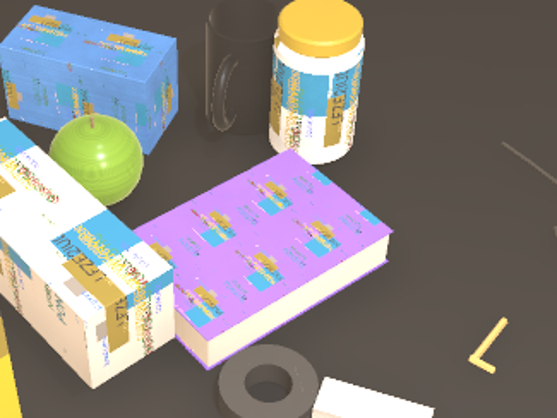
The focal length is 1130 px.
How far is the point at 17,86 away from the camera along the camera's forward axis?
929 mm

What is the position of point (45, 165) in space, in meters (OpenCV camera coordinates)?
(-0.169, -0.032, 0.808)

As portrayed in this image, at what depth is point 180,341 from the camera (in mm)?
790

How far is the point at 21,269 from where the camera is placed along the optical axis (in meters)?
0.754

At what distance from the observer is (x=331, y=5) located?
2.886ft

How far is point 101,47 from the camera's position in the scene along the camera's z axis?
910mm

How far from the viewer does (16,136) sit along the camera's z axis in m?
0.830

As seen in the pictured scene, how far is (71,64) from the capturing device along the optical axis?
893 mm

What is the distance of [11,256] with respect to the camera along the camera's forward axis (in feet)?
2.486

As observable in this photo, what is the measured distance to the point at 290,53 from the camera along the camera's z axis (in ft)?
2.828

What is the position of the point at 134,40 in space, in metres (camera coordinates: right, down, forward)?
(-0.117, -0.137, 0.918)
